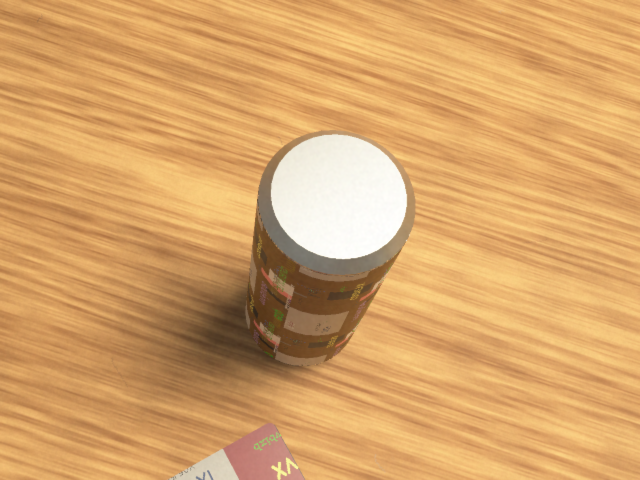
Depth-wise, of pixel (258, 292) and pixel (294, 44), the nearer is pixel (258, 292).
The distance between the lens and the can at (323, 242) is 10.3 in.
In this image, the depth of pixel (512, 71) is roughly 18.1 in.
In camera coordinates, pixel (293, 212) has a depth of 10.4 in.
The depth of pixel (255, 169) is 16.4 in.
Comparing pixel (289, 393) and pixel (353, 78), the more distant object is pixel (353, 78).
